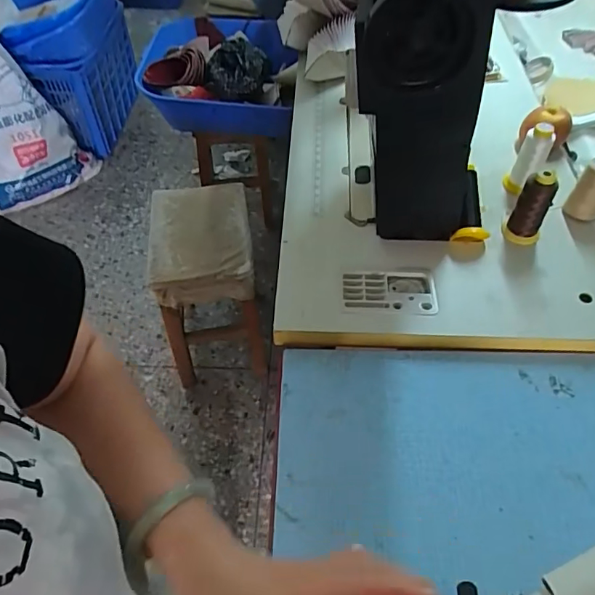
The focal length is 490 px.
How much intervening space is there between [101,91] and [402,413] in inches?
80.13

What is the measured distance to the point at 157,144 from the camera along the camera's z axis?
7.426 feet

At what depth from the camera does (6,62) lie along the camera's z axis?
1781 millimetres

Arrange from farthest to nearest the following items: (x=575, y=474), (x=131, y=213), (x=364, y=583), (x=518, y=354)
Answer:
1. (x=131, y=213)
2. (x=518, y=354)
3. (x=575, y=474)
4. (x=364, y=583)

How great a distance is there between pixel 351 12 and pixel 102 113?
1.404 m

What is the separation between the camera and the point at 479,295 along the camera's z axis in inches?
30.10

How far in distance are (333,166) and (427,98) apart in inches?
15.04

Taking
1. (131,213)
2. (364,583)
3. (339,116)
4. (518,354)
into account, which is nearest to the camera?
(364,583)

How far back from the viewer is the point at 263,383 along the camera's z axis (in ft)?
5.072

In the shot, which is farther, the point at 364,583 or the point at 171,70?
the point at 171,70

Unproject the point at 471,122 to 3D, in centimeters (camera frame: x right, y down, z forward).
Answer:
(22.3, -22.4, 62.6)

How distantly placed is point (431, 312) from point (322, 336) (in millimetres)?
170

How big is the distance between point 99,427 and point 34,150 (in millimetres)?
1859

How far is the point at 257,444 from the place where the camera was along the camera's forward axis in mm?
1434

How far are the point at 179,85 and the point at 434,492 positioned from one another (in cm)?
130.2

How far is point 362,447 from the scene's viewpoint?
0.642 metres

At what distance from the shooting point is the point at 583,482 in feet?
2.028

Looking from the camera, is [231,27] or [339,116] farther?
[231,27]

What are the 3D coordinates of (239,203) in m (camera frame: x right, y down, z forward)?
(-0.149, -0.241, 1.261)

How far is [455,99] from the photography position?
58.3 centimetres

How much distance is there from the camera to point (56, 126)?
1.938m

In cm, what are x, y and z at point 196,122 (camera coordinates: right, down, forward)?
(-29.1, -50.5, 141.2)

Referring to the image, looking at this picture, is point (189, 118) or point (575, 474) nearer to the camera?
point (575, 474)
